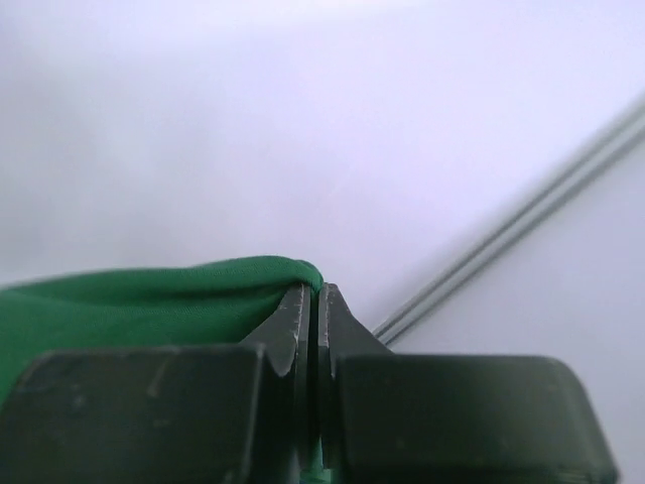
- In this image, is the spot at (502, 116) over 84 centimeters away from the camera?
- nope
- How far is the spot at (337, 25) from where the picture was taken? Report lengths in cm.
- approx. 37 centimeters
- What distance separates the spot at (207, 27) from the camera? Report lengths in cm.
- approx. 36 centimeters
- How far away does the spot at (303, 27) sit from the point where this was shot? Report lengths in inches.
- approx. 14 inches
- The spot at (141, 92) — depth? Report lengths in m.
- approx. 0.39 meters
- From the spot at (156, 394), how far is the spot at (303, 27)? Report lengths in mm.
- approx. 397 millimeters
